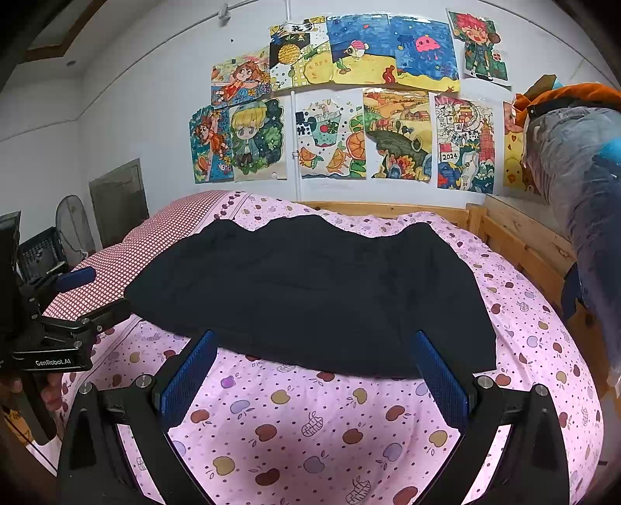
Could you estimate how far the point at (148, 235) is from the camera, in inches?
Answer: About 19.2 in
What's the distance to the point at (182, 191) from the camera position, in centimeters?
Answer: About 110.6 cm
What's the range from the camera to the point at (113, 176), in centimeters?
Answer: About 121.2 cm
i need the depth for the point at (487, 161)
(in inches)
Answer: About 26.7 in
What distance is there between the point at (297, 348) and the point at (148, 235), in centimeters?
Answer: About 48.8 cm
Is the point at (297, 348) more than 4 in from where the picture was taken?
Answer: Yep
